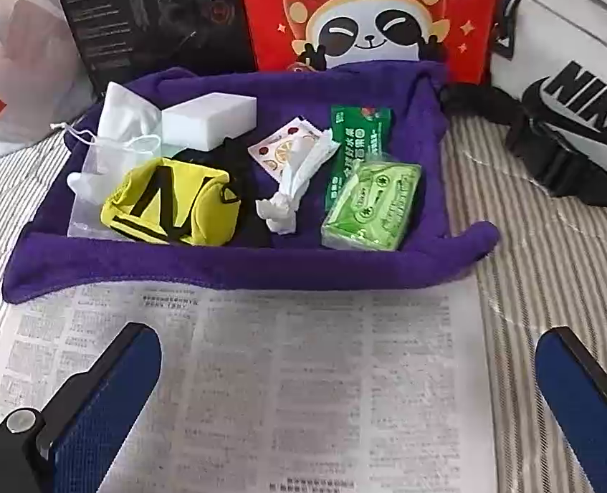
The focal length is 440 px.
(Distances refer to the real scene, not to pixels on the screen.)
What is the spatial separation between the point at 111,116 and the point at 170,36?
108 millimetres

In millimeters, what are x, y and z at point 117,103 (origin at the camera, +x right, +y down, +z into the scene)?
(-178, -129, 373)

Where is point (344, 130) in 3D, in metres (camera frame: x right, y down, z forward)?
(0.036, -0.103, 0.382)

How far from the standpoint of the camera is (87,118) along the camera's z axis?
400 millimetres

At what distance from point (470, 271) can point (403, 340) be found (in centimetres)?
7.0

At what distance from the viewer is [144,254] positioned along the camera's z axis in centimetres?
30.1

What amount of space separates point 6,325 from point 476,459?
1.222 feet

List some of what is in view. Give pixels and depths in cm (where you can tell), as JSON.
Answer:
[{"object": "newspaper", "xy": [269, 431], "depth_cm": 25.2}, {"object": "yellow pouch", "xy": [168, 206], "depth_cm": 33.5}, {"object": "knotted white cloth", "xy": [294, 188], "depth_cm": 33.1}, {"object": "white mesh drawstring bag", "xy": [111, 152]}, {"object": "green tissue pack", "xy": [373, 209], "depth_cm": 29.4}, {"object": "white sponge block", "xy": [208, 120], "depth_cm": 33.9}]

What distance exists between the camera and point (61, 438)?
68 mm

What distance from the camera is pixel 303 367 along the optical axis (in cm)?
27.3

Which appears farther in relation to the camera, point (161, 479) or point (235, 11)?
point (235, 11)

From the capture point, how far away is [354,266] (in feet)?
0.907

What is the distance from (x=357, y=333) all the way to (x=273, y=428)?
82mm

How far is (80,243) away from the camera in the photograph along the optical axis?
12.25 inches

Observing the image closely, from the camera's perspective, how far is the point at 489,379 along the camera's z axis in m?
0.247

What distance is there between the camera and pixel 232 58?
1.373 feet

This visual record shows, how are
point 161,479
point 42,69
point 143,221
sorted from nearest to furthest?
point 161,479 → point 143,221 → point 42,69
